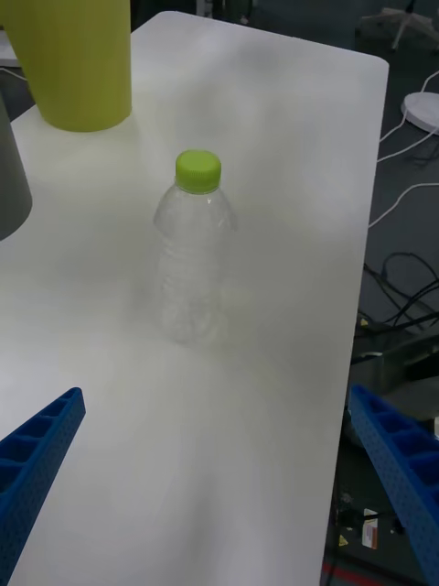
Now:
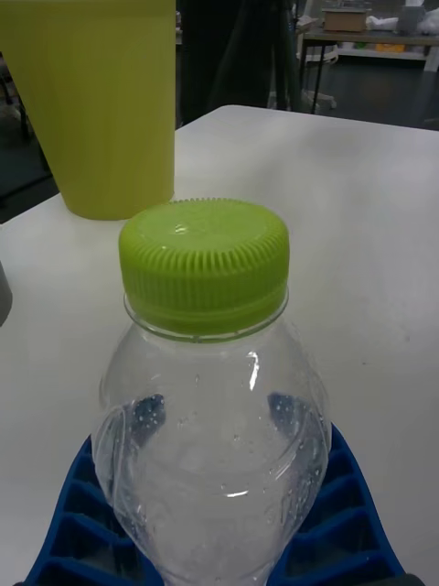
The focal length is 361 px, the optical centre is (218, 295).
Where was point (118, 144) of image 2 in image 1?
[91, 68]
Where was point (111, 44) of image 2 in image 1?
out of view
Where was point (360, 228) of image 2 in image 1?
[274, 137]
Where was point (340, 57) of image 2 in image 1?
out of view
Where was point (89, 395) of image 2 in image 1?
[104, 247]
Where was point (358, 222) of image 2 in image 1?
[273, 132]
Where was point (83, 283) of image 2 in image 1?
[79, 180]
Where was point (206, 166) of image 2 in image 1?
[155, 80]
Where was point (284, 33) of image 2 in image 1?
out of view
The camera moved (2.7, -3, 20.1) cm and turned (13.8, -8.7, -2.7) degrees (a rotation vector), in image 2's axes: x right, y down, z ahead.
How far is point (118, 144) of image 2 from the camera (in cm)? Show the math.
Same point in image 1: (91, 68)
Lens distortion: small
With the camera's turn undone = (91, 68) rotated by (-13.8, 8.7, 2.7) degrees = (167, 177)
Disparity in x = 167 - 118 = 49 px
Pixels from centre = 167 - 218 = -51 px
Depth = (focal length × move right - pixels from centre × move ahead) / disparity = (361 × 2.7 - (-51) × 20.1) / 49 = (974.7 - (-1025.1)) / 49 = 1999.8 / 49 = 40.8 cm
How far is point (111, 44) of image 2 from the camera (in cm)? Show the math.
Same point in image 1: out of view, so can't triangulate
Depth ≈ 33.8 cm
